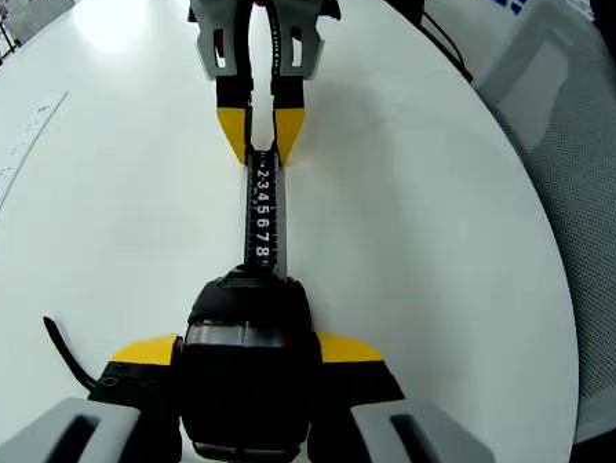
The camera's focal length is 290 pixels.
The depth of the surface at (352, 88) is 276 mm.
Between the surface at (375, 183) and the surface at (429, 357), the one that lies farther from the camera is the surface at (375, 183).
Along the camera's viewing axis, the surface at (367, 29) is 368 mm out.
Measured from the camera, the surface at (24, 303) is 142 mm away.
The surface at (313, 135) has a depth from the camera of 237 mm.
